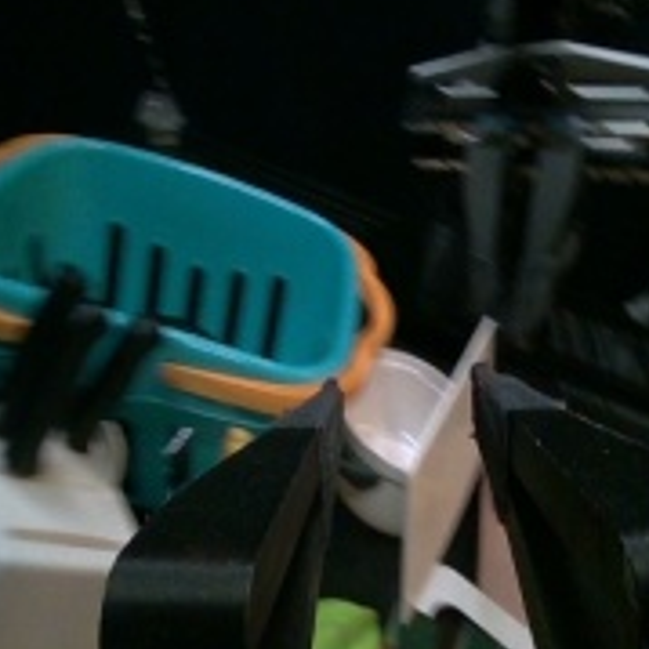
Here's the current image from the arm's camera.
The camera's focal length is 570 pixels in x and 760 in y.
Q1. Camera-to-surface at (320, 306) range?
A) 45.2 cm B) 132.1 cm C) 77.3 cm D) 26.5 cm
A1. A

Q2. how far away is the surface at (309, 320) from the camera in this shot
A) 28.3 cm B) 45.7 cm
A2. B

Q3. From the camera, how far is the surface at (331, 179)?
A) 157.9 cm B) 75.5 cm
A3. B

Q4. How far into the scene is the surface at (280, 331), counting from the camera?
A) 46.4 cm B) 23.9 cm C) 12.3 cm D) 89.9 cm
A4. A

Q5. What's the spatial distance between the surface at (212, 241) and the surface at (331, 179)?
A) 67.3 cm B) 33.0 cm
A5. B

